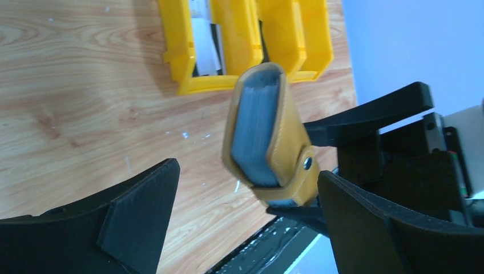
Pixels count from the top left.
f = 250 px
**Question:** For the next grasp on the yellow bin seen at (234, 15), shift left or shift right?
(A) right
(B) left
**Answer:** B

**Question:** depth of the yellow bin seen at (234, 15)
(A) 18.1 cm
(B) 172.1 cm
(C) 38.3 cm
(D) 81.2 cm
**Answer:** C

